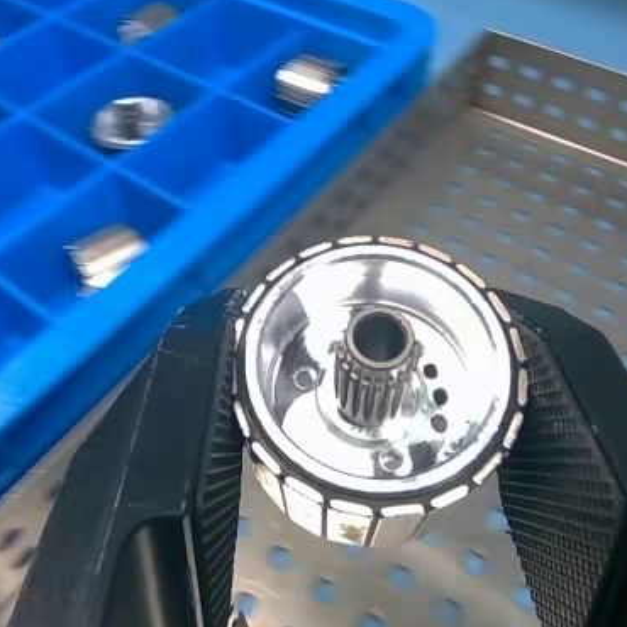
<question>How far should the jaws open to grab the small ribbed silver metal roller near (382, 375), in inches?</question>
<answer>1.4 in</answer>
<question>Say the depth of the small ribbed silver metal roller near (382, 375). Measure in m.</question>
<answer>0.075 m</answer>
